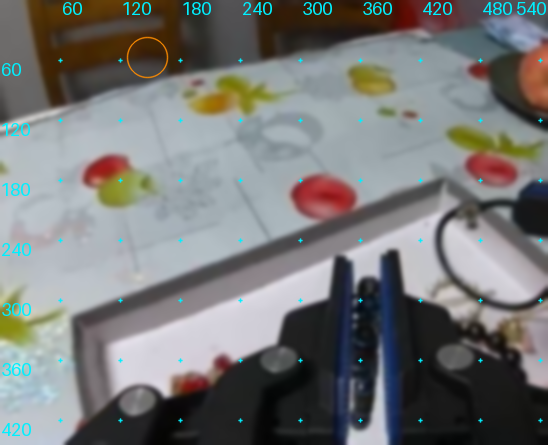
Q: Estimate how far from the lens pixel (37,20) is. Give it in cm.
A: 98.1 cm
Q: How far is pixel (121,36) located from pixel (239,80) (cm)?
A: 67.7 cm
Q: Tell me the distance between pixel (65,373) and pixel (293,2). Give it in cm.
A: 115.1 cm
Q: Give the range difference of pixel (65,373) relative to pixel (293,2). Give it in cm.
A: -88.8 cm
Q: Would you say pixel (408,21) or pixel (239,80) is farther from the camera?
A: pixel (408,21)
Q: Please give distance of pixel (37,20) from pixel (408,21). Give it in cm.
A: 102.9 cm
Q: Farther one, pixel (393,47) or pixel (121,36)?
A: pixel (121,36)
